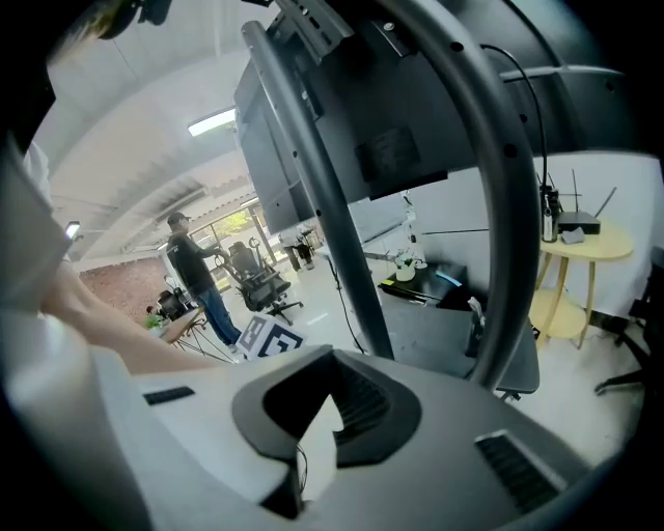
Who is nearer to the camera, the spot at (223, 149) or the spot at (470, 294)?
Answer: The spot at (470, 294)
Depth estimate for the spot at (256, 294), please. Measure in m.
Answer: Roughly 1.81 m
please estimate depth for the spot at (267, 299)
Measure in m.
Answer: Roughly 1.81 m
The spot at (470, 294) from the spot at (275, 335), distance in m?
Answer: Roughly 1.18 m
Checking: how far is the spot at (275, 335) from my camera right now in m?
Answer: Roughly 0.20 m
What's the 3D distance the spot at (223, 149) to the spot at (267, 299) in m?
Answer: Roughly 2.62 m
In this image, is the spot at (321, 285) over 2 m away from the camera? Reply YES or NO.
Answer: YES
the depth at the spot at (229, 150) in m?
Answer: Roughly 2.13 m
